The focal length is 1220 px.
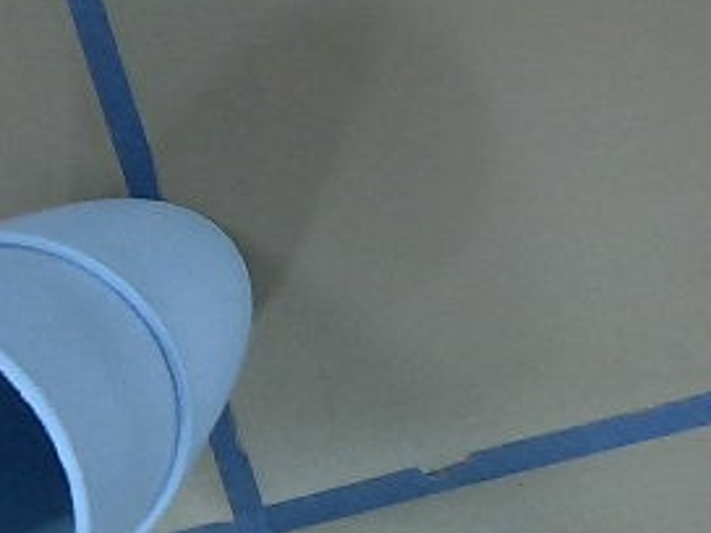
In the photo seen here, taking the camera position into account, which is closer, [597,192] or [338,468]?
[597,192]

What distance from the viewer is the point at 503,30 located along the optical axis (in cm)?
33.6

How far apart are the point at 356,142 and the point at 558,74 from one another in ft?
0.20

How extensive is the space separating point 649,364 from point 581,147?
0.07m

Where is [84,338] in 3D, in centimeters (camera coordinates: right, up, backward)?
(-5.2, -1.4, -24.7)

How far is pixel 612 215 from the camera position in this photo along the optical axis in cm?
34.3

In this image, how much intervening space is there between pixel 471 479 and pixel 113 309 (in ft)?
0.48

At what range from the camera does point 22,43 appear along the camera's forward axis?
0.36 metres

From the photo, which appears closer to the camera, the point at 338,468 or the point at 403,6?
the point at 403,6

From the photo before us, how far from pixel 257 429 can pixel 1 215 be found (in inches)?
3.86

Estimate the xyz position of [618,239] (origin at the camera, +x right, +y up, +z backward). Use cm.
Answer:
(7.5, 0.8, -34.4)

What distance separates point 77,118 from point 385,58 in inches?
3.59

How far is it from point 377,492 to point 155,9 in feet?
0.51

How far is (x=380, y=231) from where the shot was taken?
0.35 m

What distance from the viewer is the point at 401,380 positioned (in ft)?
1.20

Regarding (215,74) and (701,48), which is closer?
(701,48)

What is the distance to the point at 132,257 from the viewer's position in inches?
10.98

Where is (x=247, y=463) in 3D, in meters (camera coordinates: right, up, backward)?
(-0.032, -0.059, -0.378)

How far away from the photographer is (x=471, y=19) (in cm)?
33.6

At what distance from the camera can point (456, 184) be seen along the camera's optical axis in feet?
1.14

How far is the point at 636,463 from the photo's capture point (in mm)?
359
